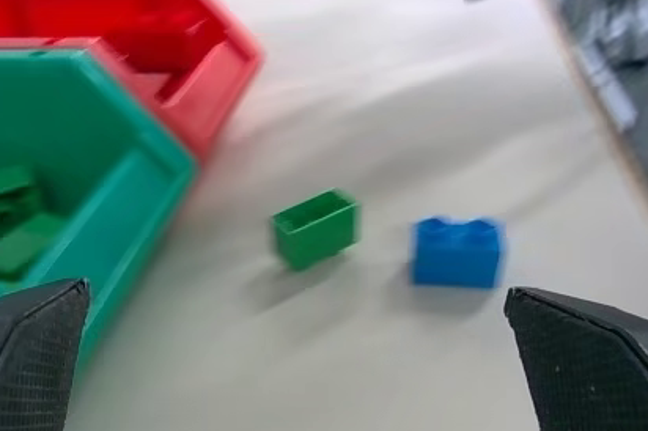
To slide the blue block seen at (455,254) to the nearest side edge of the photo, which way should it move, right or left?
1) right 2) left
1
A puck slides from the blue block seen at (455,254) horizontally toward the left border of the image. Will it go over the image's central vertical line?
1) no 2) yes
2
